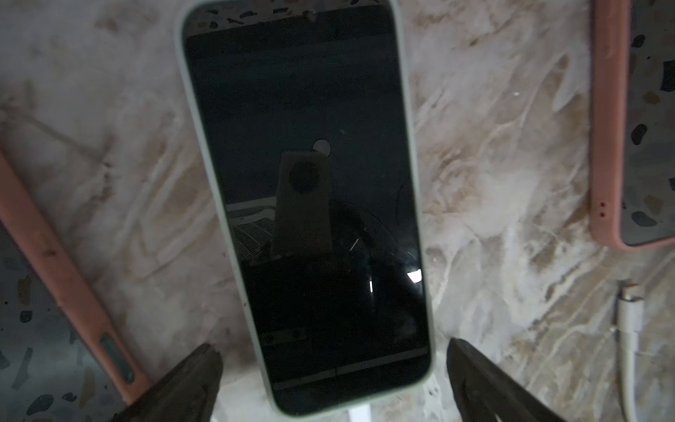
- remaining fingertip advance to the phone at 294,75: 0.03 meters
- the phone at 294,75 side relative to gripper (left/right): left
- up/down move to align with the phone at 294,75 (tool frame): up 0.09 meters
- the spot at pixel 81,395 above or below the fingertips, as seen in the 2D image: below
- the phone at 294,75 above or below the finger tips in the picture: above
